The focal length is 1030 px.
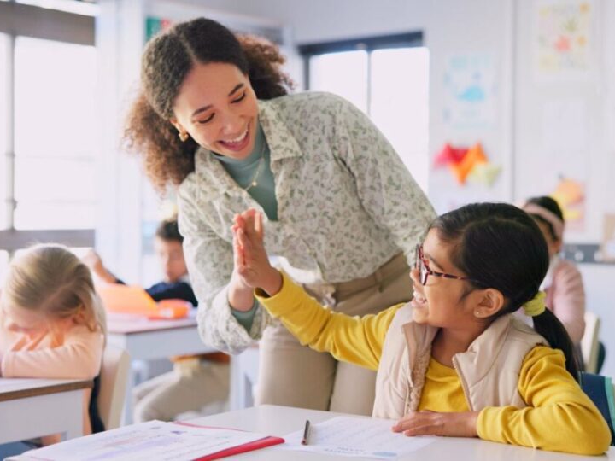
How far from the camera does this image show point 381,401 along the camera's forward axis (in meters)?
1.78

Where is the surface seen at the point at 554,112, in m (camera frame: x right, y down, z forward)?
(1.21, -0.58, 5.09)

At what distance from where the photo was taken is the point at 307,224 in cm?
204

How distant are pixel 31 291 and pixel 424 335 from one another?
1.23 metres

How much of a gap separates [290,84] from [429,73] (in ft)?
11.1

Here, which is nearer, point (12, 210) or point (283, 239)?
point (283, 239)

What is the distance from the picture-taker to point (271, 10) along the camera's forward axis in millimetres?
6125

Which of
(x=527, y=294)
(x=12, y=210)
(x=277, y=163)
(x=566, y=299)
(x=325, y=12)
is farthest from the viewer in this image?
(x=325, y=12)

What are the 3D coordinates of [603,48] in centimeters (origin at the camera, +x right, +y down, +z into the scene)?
(141, -87, 495)

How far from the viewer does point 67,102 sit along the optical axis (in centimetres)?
527

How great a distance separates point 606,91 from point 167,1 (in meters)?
2.23

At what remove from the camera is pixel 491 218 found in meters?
1.70

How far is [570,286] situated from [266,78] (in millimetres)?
1684

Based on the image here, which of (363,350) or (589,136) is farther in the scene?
(589,136)

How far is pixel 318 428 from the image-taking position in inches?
64.6

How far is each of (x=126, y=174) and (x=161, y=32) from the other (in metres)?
3.26

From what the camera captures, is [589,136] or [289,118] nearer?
[289,118]

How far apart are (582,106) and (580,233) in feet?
2.01

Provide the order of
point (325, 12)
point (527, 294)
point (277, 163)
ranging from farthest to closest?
point (325, 12), point (277, 163), point (527, 294)

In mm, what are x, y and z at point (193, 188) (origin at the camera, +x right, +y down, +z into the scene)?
(-234, -87, 2110)

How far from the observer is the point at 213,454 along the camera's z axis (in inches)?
56.1

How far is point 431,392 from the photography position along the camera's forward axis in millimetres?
1746

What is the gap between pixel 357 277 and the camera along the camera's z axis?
82.4 inches
